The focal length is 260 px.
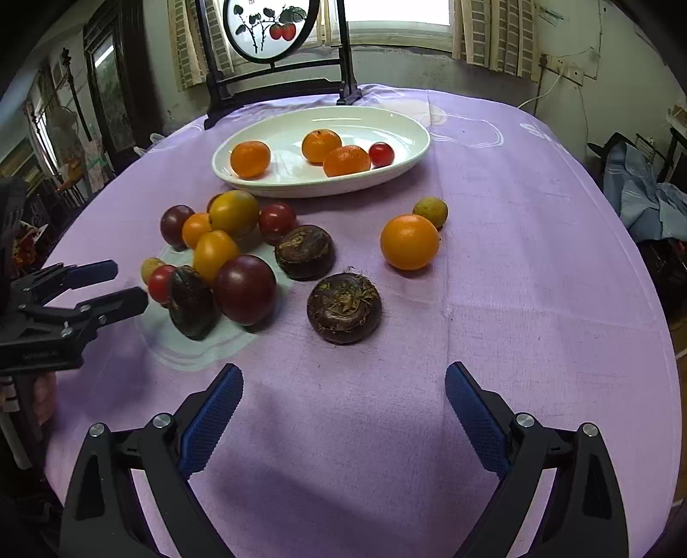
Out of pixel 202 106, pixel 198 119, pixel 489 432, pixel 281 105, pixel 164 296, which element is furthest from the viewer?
pixel 202 106

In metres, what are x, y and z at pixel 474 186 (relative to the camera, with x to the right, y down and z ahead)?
(0.132, -0.108, 0.231)

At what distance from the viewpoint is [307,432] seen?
0.388ft

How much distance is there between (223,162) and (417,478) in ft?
1.10

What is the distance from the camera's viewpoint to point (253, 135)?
31.3 centimetres

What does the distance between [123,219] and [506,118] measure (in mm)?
690

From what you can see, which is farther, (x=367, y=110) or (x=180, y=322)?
(x=367, y=110)

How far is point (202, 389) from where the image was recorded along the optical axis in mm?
134

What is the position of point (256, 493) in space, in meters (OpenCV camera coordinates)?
(-0.044, 0.101, 0.098)

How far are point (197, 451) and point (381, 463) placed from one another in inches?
3.28

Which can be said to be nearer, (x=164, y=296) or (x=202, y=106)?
(x=164, y=296)

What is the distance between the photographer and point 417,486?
0.10 meters

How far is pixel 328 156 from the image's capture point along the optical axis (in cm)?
21.7

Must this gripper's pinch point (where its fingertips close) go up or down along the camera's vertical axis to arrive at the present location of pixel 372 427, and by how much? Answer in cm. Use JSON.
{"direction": "down", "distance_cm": 3.0}

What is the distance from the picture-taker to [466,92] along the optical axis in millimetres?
774

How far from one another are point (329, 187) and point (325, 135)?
95 mm

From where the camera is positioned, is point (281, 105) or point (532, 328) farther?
point (281, 105)

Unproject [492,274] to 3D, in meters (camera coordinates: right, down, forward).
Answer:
(0.103, -0.012, 0.165)

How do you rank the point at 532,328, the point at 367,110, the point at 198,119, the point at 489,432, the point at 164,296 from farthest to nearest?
the point at 198,119 > the point at 367,110 > the point at 164,296 > the point at 532,328 > the point at 489,432

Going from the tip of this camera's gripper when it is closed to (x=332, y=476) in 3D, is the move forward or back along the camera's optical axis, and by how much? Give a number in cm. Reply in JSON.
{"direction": "back", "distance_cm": 2.5}

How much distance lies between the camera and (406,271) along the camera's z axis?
17.6cm

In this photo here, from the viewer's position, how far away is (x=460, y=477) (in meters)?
0.10

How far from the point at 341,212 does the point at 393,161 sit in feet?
0.34

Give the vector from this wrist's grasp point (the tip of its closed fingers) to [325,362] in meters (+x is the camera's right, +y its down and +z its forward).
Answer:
(-0.012, 0.002, 0.012)

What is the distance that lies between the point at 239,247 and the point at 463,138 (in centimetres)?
32.8

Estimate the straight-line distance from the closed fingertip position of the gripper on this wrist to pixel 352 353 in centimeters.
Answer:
1.4

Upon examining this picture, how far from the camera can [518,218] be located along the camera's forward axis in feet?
0.65
